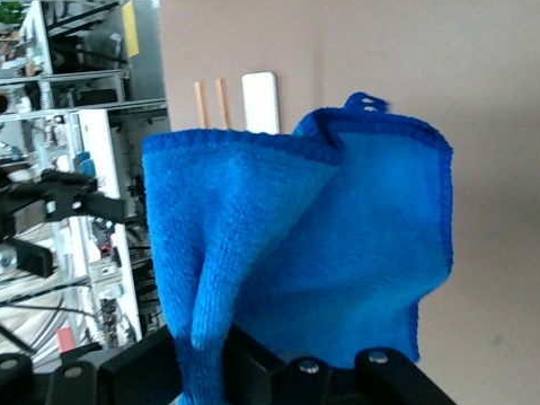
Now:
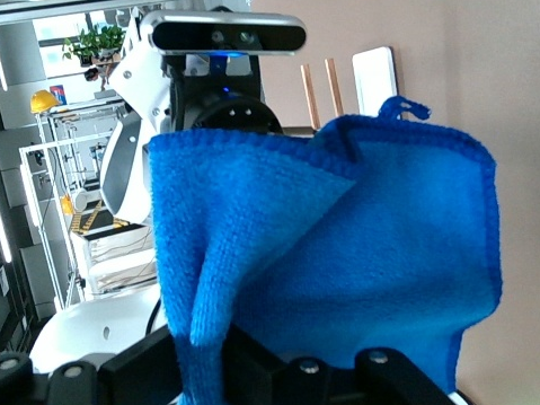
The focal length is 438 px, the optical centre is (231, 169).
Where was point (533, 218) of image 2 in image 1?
hidden
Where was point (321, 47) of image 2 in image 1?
[215, 68]
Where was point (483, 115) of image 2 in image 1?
hidden
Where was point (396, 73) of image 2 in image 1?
[277, 96]
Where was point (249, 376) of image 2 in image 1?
on the gripper
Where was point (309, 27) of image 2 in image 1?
[205, 47]
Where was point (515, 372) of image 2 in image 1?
hidden
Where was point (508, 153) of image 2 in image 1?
hidden
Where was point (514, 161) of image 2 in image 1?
hidden
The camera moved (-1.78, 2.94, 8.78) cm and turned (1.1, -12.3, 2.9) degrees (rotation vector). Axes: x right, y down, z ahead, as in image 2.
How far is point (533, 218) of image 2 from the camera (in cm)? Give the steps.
Same point in image 1: hidden, so can't triangulate
Estimated depth: about 56.5 cm
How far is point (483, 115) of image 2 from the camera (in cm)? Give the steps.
Same point in image 1: hidden, so can't triangulate
Estimated depth: about 60.7 cm
